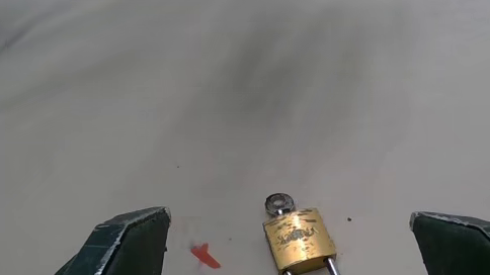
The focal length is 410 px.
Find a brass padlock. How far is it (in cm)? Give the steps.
Location: (303, 248)
Edge pixels: (275, 260), (333, 241)
Size in pixels = √((333 - 275)² + (260 - 241)²) = 61 px
Real size ≈ 2.3 cm
Depth = focal length × real size / size in pixels = 410 × 2.3 / 61 = 15.5 cm
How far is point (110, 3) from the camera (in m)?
0.281
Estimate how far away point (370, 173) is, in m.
0.175
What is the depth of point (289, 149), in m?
0.187
